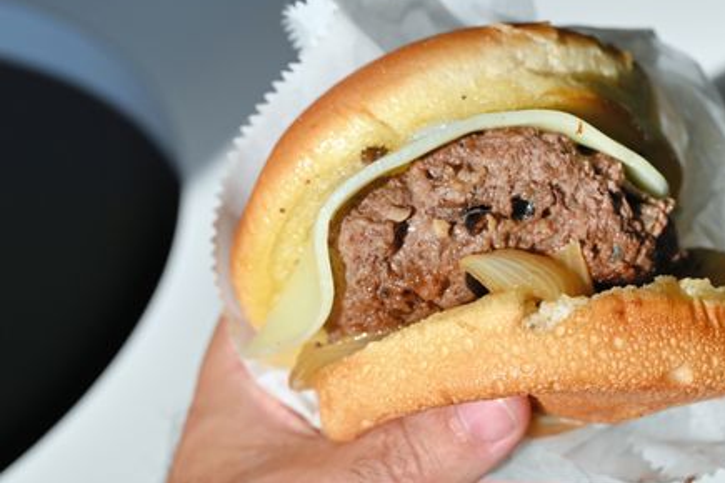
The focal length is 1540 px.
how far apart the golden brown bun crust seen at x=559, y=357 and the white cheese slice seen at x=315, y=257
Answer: 6.0 centimetres
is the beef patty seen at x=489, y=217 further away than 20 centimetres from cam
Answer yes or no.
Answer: Yes
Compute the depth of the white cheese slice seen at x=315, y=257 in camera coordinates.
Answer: 33.7 centimetres
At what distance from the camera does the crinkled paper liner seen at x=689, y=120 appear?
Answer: 40.8 centimetres
